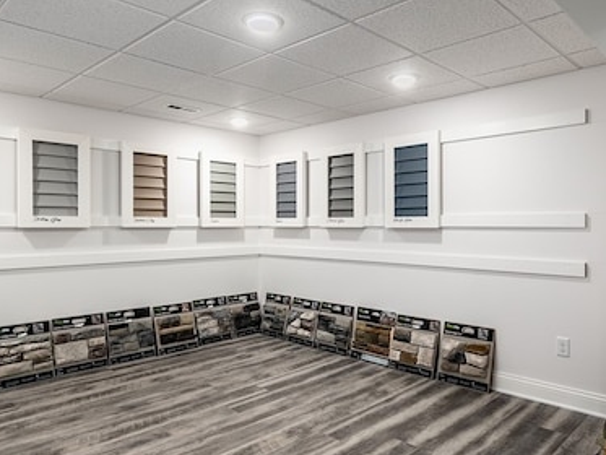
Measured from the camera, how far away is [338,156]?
4846mm

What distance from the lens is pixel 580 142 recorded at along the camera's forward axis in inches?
126

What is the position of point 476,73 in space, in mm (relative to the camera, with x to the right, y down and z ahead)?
(1282, -1128, 3327)

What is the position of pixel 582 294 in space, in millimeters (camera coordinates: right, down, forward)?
(2004, 483, 3200)

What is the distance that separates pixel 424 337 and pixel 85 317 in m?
3.10

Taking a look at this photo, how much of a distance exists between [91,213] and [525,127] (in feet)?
12.7

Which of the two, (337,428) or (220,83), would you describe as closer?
(337,428)

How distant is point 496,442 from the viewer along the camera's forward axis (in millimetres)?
2775

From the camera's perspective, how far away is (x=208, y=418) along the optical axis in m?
3.18

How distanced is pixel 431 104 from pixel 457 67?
2.93ft

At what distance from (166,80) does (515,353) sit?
3.45 m

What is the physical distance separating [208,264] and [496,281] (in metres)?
3.09

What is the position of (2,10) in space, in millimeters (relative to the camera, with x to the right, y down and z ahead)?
(-1540, -1116, 2445)

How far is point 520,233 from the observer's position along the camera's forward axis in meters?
3.52

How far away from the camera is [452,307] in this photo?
393 centimetres

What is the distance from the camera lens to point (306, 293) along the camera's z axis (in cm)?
524

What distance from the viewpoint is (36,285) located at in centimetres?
411

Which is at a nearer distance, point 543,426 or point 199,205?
point 543,426

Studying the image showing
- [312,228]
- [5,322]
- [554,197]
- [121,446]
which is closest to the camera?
[121,446]

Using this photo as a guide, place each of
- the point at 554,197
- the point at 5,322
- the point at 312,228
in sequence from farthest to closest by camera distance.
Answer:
the point at 312,228, the point at 5,322, the point at 554,197

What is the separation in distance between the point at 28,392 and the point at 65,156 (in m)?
2.02

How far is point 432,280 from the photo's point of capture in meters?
4.06

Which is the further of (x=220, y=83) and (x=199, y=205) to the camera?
(x=199, y=205)
